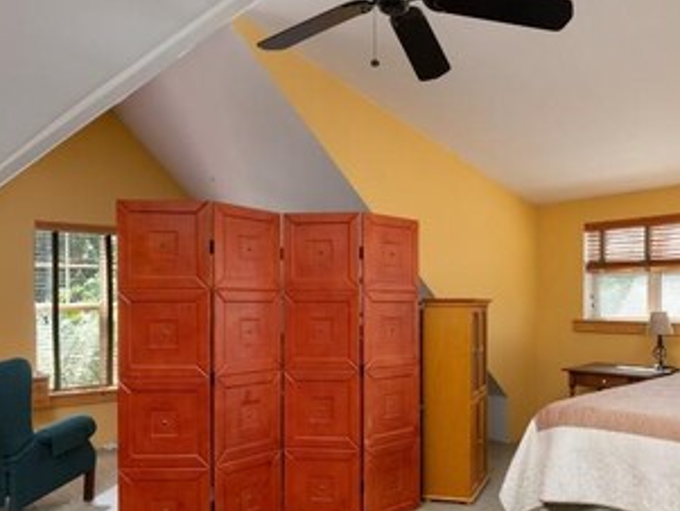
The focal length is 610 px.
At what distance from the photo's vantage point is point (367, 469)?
3.77 meters

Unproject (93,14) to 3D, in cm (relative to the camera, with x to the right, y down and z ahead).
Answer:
(-94, -95, 272)

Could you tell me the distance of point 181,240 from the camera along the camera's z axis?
11.8 ft

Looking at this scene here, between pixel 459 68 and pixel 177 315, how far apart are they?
7.45 ft

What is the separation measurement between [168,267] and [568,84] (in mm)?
2649

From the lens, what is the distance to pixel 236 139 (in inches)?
194

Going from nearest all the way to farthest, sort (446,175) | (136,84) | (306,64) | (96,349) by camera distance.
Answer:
(136,84) → (306,64) → (446,175) → (96,349)

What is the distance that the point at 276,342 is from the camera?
3.90 meters

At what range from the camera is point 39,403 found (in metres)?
5.57

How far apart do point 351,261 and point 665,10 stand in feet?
7.27

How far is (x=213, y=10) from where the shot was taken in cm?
304

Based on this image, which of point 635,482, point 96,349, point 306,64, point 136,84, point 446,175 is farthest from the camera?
point 96,349

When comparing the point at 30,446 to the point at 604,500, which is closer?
the point at 604,500

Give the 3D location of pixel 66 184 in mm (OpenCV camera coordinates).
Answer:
(-2321, -597, 5961)

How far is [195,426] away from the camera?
11.5ft

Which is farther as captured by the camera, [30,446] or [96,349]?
[96,349]

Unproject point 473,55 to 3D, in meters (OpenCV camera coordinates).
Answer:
(0.84, -1.22, 3.73)

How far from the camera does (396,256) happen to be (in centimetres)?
405

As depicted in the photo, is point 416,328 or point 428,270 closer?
point 416,328

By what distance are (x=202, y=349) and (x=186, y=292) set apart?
1.07 ft

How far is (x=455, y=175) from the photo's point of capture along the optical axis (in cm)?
514

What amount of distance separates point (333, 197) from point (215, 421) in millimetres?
1925

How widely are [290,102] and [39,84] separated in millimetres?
1524
